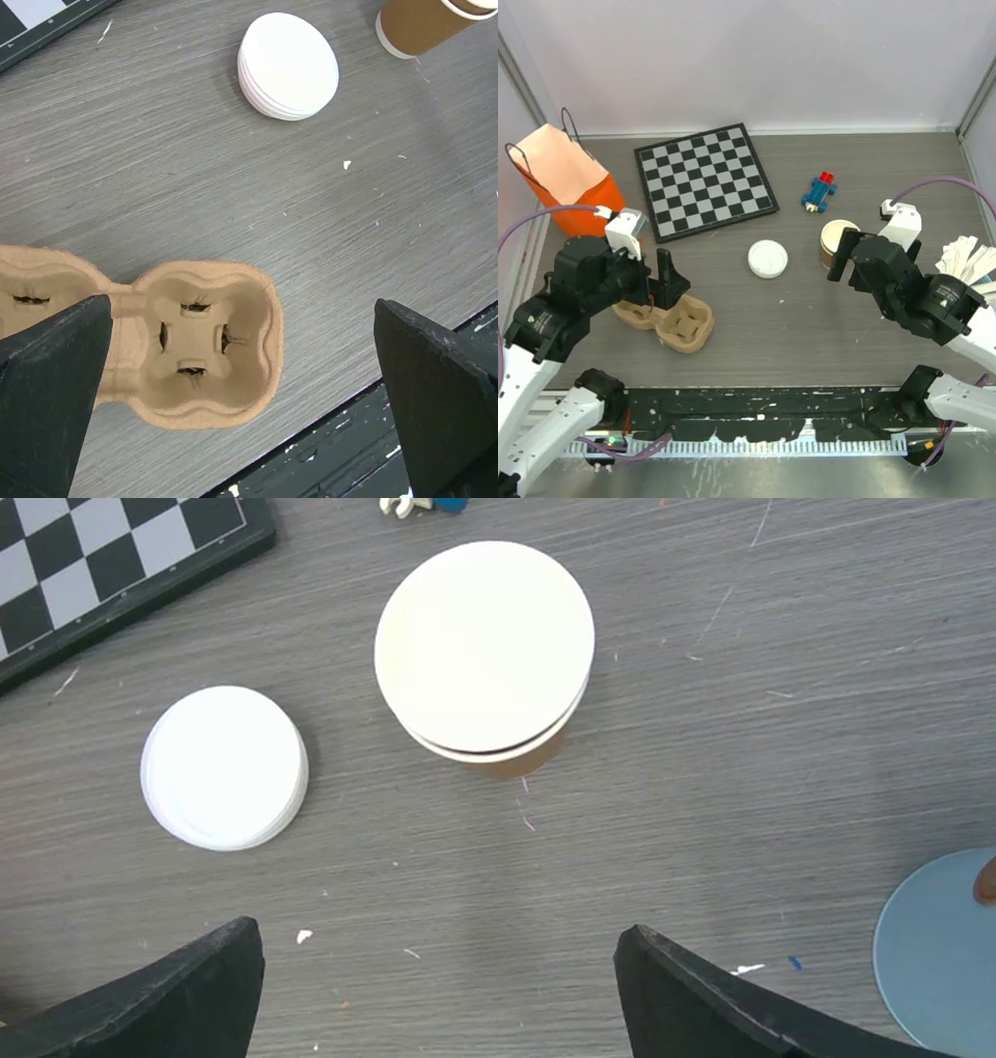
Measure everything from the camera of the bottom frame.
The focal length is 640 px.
<question>What lateral offset do the fingertips have to make up to be aligned with the loose lid located at column 225, row 767 in inches? Answer in a sentence.</question>
<answer>My estimate is 4.9 inches left.</answer>
<question>Does the cup located at column 485, row 647 appear on the right-hand side relative to the gripper?</question>
<answer>yes</answer>
<question>Determine how far the end effector tips are from the blue tumbler located at column 958, row 973. Use inches. Answer in a sentence.</question>
<answer>Distance is 8.5 inches.</answer>
